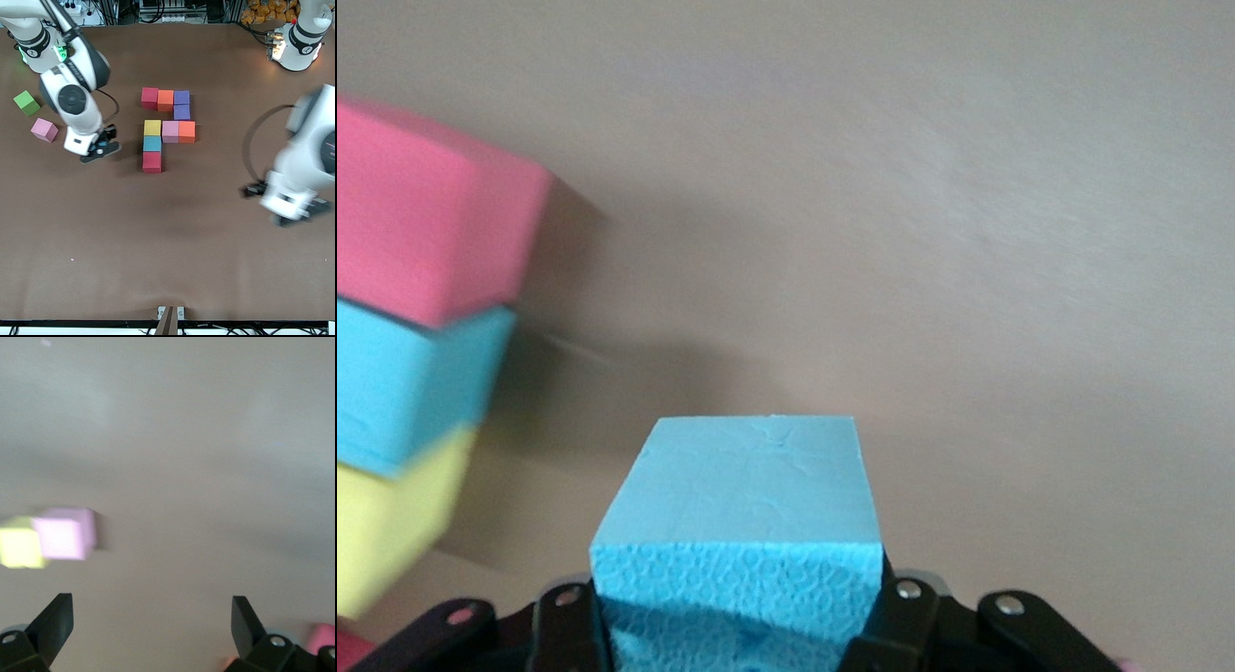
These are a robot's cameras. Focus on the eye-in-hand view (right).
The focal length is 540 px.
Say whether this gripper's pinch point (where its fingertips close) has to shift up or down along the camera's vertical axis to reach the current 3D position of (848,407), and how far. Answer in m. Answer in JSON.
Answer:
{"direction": "up", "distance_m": 0.027}

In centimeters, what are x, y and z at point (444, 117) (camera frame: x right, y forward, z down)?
(-14.3, 22.3, -9.2)

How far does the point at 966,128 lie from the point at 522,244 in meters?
0.197

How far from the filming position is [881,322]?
24.6 cm

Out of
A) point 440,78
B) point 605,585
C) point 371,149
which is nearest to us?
point 605,585

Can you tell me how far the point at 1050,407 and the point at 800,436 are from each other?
16.2 cm

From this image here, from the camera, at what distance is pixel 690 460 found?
137 millimetres

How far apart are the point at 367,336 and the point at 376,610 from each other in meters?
0.187

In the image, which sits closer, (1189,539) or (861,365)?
(861,365)

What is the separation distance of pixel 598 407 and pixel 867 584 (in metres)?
0.182

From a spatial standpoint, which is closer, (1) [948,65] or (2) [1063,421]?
(1) [948,65]

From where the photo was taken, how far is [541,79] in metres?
0.220

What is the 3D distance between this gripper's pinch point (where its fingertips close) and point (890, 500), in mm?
123

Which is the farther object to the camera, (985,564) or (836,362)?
(985,564)

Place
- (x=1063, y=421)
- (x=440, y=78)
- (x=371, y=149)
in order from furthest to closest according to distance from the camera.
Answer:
(x=1063, y=421)
(x=440, y=78)
(x=371, y=149)

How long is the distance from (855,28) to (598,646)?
8.84 inches

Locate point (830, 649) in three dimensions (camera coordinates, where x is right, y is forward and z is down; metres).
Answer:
(0.008, 0.111, 0.064)

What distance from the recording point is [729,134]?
0.225 meters

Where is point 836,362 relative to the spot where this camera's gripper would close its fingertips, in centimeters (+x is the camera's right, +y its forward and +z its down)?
(3.3, 8.7, -4.9)

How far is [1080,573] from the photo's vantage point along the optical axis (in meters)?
0.280

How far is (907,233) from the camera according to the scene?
23.7 centimetres

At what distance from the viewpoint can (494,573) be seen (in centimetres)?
27.6

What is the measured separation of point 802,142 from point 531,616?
191mm

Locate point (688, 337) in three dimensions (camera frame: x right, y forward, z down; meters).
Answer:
(-0.046, 0.247, 0.000)

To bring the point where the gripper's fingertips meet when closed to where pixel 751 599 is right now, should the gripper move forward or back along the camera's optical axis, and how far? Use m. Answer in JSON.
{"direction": "back", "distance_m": 0.057}

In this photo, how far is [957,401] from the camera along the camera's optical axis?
0.256 meters

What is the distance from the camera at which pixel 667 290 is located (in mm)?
241
